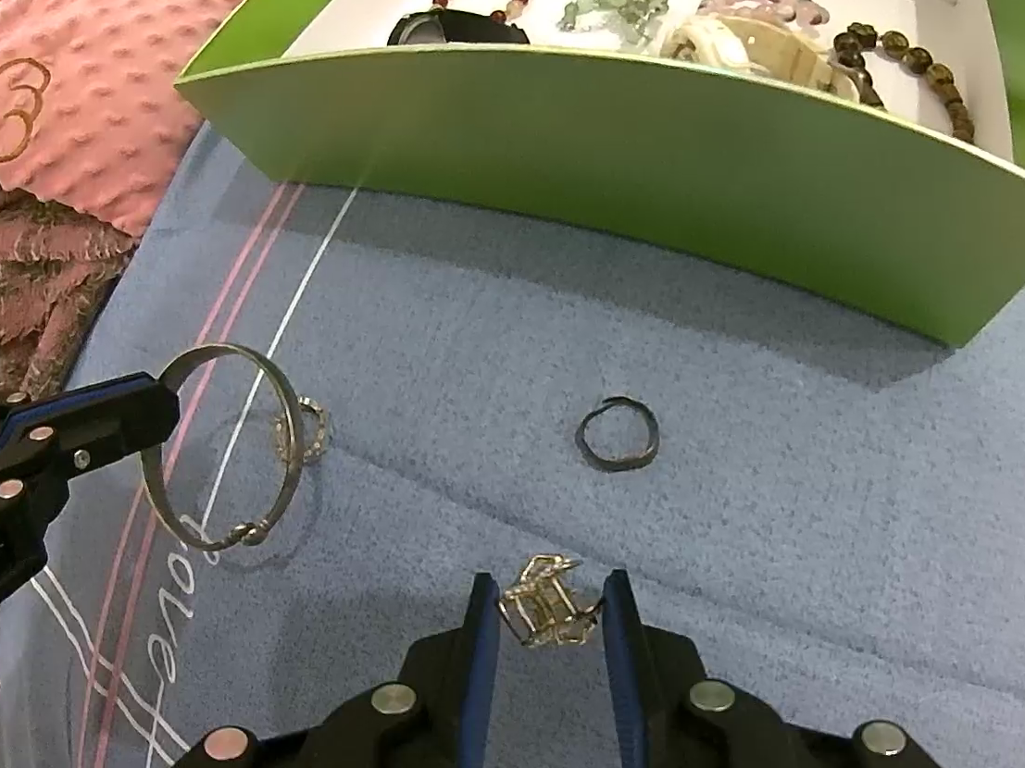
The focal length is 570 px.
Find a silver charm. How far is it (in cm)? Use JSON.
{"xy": [548, 616], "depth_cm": 11.5}
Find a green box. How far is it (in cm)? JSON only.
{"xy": [657, 148], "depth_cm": 11.7}
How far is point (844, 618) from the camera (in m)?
0.127
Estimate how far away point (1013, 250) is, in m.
0.087
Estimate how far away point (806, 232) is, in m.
0.123
